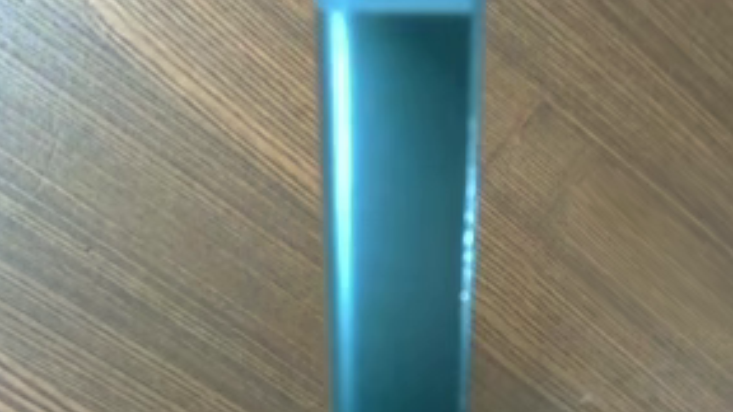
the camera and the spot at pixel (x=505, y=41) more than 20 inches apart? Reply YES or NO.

NO

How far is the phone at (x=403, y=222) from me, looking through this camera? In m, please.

0.053

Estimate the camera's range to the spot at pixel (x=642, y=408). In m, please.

0.375

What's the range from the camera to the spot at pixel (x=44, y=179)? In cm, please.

32.5

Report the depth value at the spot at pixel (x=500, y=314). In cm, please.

36.1

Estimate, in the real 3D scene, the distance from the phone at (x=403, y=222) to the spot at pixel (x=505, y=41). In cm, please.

32.6

